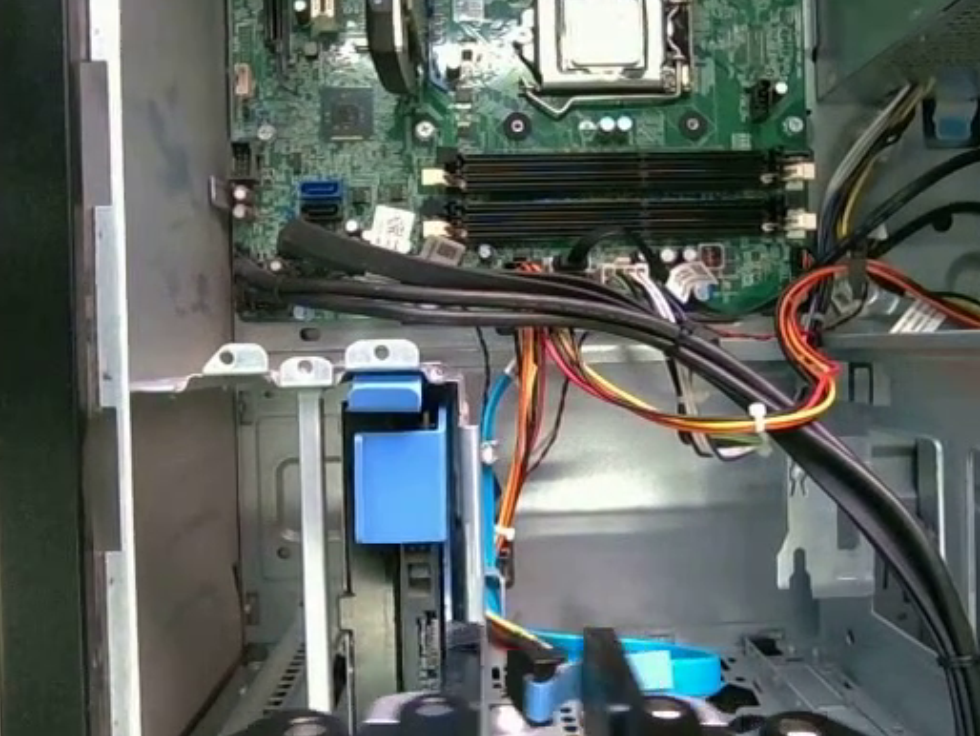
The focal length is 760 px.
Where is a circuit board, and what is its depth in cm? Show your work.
Pixel: (315, 117)
Edges: (231, 76), (803, 64)
Size in pixels = √((803 − 231)² + (76 − 64)²) = 572 px
Physical size ≈ 24.2 cm
Depth = focal length × physical size ÷ size in pixels = 760 × 24.2 ÷ 572 = 32.2 cm
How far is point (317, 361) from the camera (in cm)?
17.4
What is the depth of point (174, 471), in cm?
25.2
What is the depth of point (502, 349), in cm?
28.1
